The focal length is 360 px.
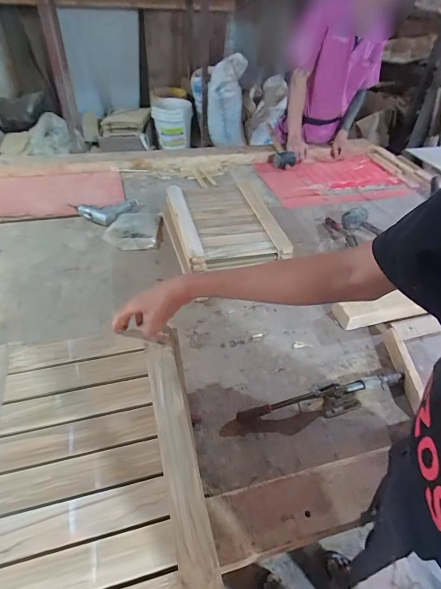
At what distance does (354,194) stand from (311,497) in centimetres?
128.5

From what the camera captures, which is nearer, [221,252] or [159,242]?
[221,252]

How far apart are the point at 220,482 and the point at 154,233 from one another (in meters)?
0.827

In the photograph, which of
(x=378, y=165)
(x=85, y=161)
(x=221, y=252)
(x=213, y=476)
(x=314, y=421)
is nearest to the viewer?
(x=213, y=476)

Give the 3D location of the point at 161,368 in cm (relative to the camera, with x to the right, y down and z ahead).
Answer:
(-9.6, 12.1, 58.7)

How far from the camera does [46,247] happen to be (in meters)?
1.161

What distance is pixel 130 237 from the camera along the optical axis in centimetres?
121.1

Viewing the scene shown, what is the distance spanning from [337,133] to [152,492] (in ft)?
6.153

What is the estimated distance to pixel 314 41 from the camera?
1.468 m

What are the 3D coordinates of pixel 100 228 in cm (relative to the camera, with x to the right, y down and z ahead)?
(-42.0, -22.9, 125.2)

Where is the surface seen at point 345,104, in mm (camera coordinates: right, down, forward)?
(610, -921, 1746)

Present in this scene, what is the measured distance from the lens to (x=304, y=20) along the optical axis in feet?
4.598

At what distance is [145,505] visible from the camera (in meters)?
0.449

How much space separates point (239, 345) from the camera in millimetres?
895

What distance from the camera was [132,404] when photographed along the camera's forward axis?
543mm

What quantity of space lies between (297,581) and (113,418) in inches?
40.09

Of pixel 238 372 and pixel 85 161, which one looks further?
pixel 85 161

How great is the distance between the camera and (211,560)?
408mm

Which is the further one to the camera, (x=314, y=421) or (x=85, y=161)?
(x=85, y=161)

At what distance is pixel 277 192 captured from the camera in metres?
1.577

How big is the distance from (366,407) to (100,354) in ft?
1.859

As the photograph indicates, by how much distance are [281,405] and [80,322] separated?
545 millimetres

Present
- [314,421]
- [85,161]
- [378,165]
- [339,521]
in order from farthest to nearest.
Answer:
[378,165]
[85,161]
[314,421]
[339,521]
